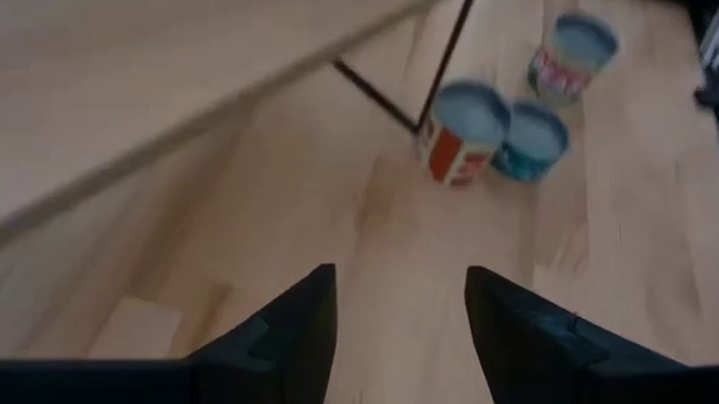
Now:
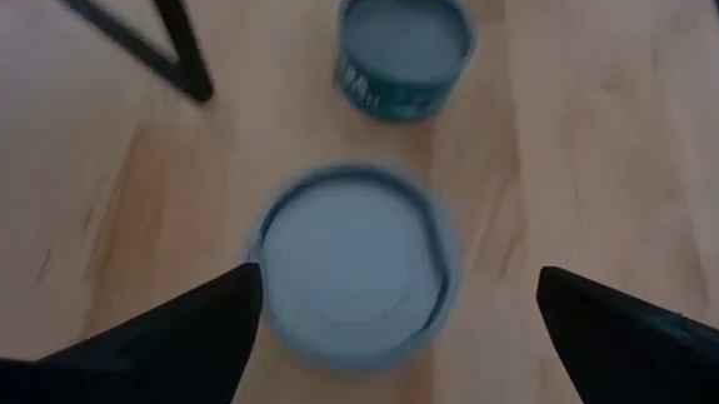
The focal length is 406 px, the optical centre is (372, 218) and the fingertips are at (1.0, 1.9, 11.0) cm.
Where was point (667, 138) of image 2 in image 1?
[682, 215]
